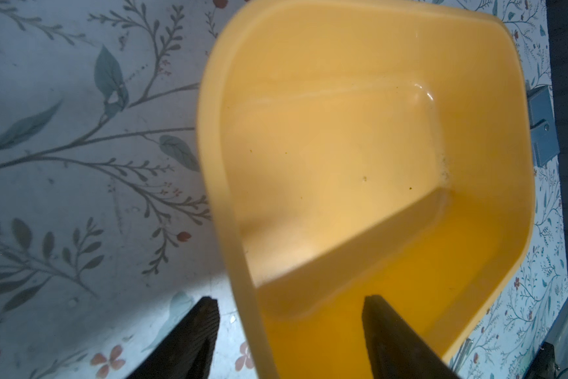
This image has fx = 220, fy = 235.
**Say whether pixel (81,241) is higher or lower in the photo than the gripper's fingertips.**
higher

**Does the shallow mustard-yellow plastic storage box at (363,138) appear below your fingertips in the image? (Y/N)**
N

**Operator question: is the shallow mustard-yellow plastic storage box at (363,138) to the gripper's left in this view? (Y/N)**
N

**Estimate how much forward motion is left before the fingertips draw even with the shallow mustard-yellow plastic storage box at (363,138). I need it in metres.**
0.100

